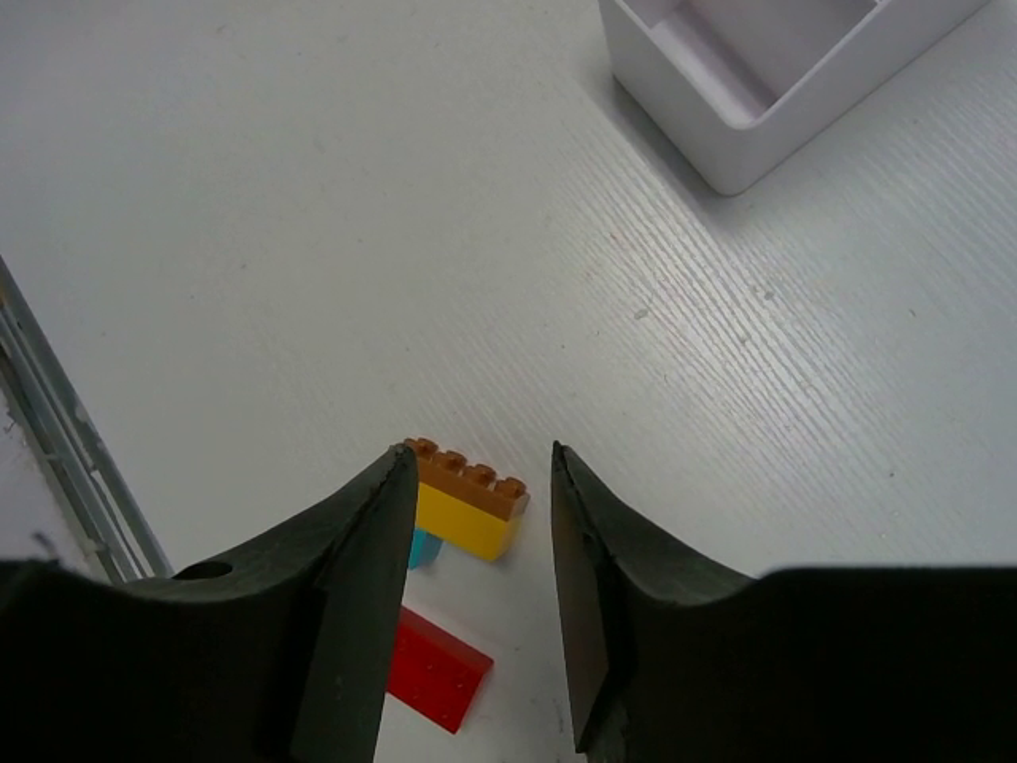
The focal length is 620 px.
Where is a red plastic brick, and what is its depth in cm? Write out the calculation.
Position in the image: (436, 676)
Opposite edges: (408, 704), (450, 635)
Size in pixels = sqrt((450 - 408)^2 + (704 - 635)^2) = 81 px
True size ≈ 3.5 cm
Depth = focal length * true size / size in pixels = 620 * 3.5 / 81 = 26.8 cm
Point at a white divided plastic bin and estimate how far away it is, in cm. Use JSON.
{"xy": [739, 78], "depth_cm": 28.3}
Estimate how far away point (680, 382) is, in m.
0.283
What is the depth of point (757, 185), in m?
0.280
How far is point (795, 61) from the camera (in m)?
0.271
